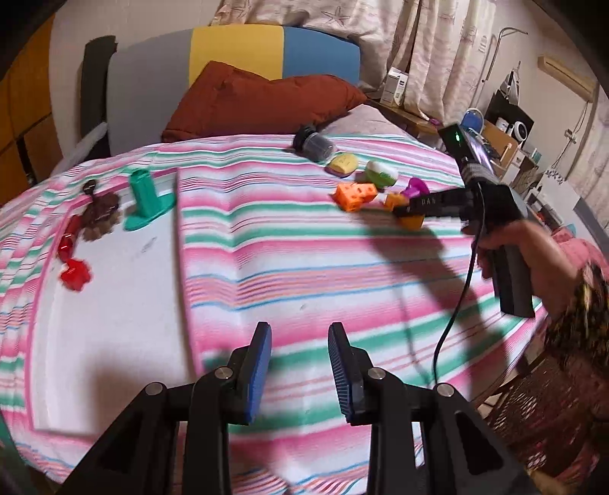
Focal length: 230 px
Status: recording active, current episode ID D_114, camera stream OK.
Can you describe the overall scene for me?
A bed with a striped pink, green and white sheet fills most of the view, with a white board or tray and several small colourful objects on it. A person's hand on the right holds a black handheld gripper device with a cable, and two dark gripper fingers reach in from the bottom. Patterned curtains and a cluttered table are in the background.

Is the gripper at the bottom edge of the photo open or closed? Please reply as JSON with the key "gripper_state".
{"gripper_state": "open"}

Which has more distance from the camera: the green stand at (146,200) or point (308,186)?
Point (308,186).

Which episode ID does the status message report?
D_114

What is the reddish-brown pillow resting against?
It is leaning against a headboard with grey, yellow and blue sections.

